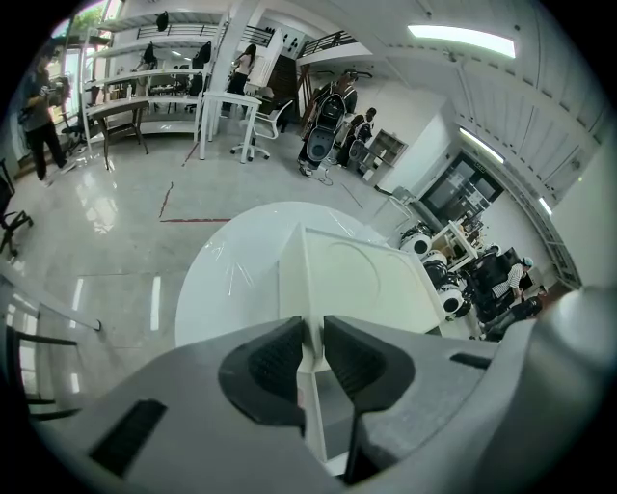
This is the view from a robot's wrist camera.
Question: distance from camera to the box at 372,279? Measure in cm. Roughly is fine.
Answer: ~15 centimeters

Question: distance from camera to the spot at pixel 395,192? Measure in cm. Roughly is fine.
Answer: ~355 centimeters

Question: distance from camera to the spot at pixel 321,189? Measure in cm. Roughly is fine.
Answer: ~201 centimeters

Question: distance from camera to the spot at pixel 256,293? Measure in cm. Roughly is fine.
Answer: ~18 centimeters

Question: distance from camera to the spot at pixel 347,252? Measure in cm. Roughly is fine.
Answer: ~15 centimeters

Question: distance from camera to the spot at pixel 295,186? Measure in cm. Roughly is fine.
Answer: ~177 centimeters

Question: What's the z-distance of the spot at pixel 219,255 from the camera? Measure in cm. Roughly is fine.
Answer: ~18 centimeters

